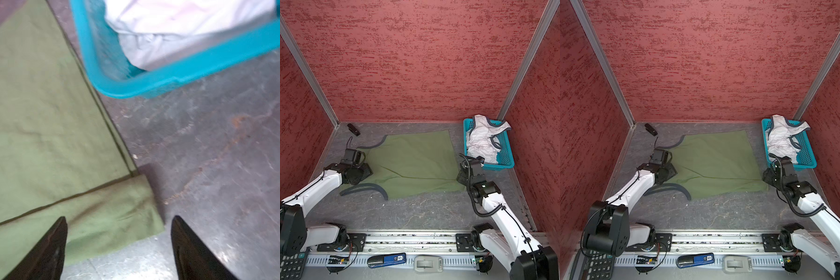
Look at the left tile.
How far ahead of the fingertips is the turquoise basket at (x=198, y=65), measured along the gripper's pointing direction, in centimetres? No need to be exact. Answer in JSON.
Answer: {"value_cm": 5}
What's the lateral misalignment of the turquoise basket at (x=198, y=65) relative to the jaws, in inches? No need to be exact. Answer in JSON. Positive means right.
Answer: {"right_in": 2}
